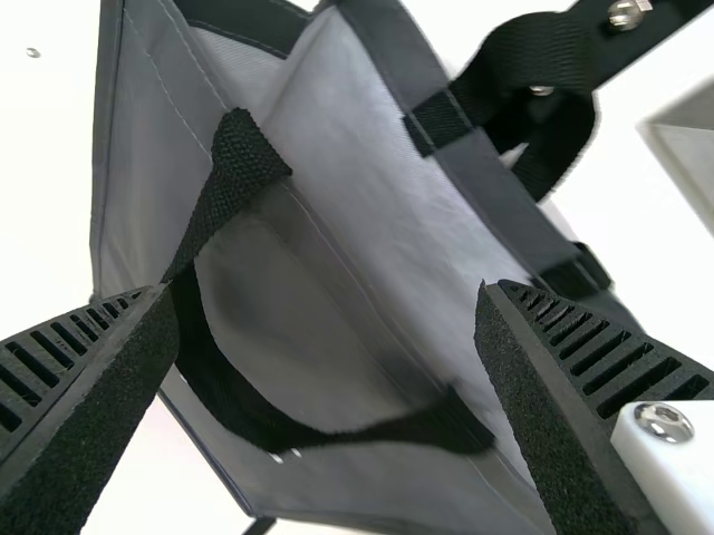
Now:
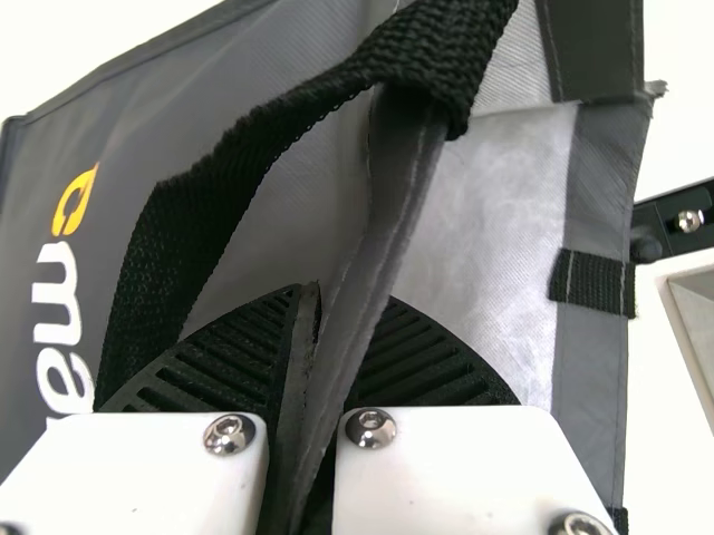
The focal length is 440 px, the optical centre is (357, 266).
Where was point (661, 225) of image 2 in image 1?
[589, 34]
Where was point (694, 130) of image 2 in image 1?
out of view
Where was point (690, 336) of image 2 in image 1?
[696, 184]
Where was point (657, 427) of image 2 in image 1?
[686, 302]
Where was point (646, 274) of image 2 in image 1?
[625, 126]
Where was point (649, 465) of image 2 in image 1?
[688, 347]
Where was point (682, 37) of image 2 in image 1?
out of view
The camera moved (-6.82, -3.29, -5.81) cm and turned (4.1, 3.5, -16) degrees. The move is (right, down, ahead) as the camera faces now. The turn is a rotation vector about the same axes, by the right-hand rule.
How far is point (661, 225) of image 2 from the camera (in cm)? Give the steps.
Same point in image 1: (589, 34)
Lens distortion: small
Without the rotation = (589, 34) rotated by (-4.1, -3.5, 16) degrees = (597, 143)
Parallax in y = 143 - 225 = -82 px
Pixels from centre = 143 - 266 = -123 px
Depth = (focal length * move down - pixels from centre * move ahead) / parallax = (440 * (-3.29) - (-123) * (-5.81)) / (-82) = (-1447.6 - 714.63) / (-82) = -2162.23 / (-82) = 26.4 cm
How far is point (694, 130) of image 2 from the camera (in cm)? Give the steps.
Same point in image 1: out of view, so can't triangulate
Depth by eye ≈ 31.7 cm
